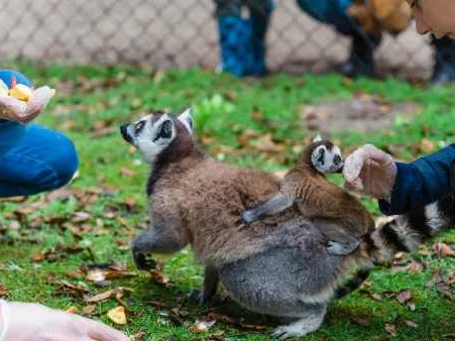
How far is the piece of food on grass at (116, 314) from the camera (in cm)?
309.9
